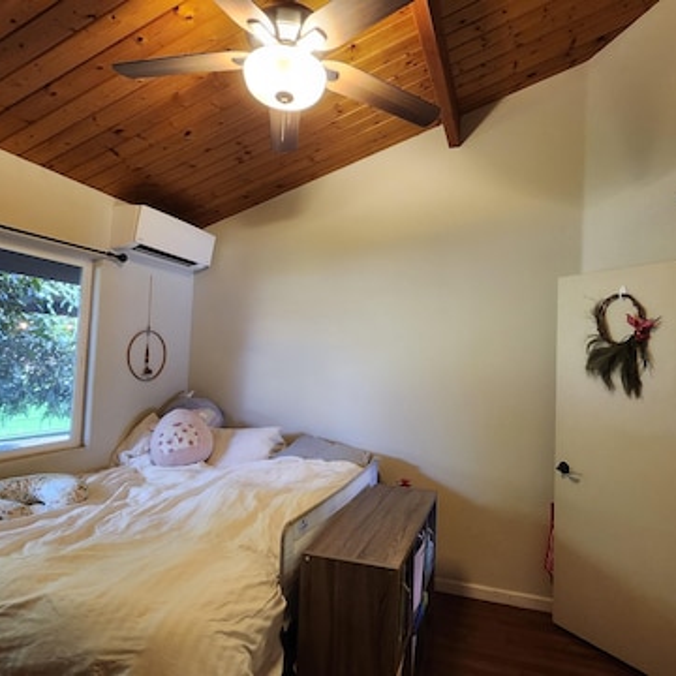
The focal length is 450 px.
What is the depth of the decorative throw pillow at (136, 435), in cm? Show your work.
Edges: (158, 416), (119, 465)
Real span ≈ 41.5 cm
Span in the image = √((158 − 119)² + (465 − 416)²) = 63 px
Depth = focal length × real span ÷ span in the image = 450 × 41.5 ÷ 63 = 296.4 cm
